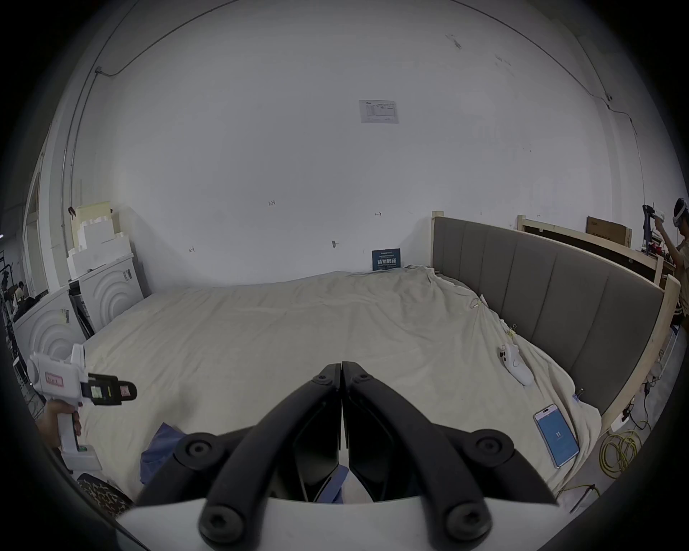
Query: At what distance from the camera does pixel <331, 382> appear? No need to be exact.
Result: 8cm.
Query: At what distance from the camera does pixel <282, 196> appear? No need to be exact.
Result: 107cm.
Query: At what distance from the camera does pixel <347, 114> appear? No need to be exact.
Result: 93cm.
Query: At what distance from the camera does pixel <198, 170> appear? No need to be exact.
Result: 96cm.
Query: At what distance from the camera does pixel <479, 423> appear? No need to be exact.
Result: 27cm.
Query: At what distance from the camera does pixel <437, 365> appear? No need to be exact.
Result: 44cm.
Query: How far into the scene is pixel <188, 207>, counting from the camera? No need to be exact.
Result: 104cm.
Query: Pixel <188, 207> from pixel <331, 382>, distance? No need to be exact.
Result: 148cm.
